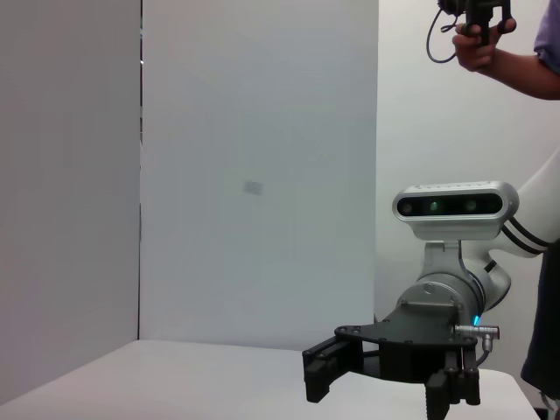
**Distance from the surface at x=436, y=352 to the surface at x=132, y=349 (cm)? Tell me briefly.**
Roughly 64.5 centimetres.

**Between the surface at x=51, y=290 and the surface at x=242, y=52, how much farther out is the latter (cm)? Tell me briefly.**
15.9 centimetres.

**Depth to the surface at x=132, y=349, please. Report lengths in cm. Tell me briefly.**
Estimated at 87.5 centimetres.

